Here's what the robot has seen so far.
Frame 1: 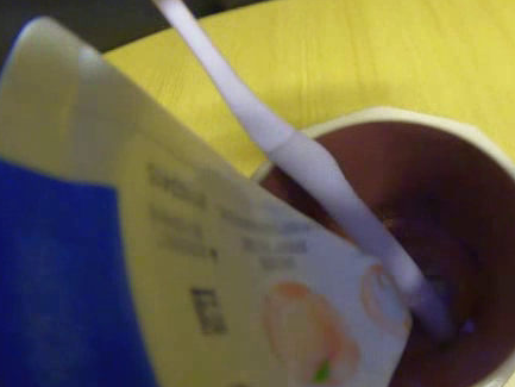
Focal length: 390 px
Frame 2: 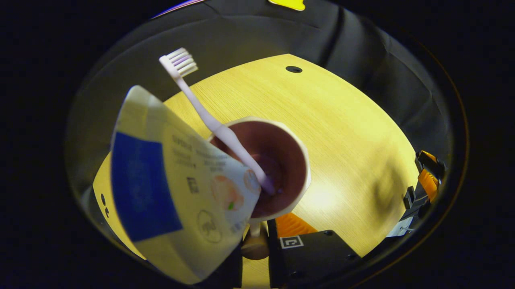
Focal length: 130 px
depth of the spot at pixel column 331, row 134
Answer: 0.216 m.
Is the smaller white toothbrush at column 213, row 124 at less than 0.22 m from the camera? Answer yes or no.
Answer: Yes.
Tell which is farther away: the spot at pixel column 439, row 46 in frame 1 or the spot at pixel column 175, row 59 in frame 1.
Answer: The spot at pixel column 175, row 59 in frame 1.
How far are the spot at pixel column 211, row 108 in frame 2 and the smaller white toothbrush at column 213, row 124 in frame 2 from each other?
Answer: 0.181 m.
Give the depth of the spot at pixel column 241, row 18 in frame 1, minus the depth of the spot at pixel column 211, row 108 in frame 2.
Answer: 0.081 m.
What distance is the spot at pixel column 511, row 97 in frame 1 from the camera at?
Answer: 0.197 m.
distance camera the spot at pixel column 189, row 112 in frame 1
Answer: 0.282 m.
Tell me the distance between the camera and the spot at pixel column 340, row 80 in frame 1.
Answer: 0.249 m.
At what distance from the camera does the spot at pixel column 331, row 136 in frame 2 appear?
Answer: 0.215 m.
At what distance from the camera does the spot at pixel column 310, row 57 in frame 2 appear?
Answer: 0.417 m.
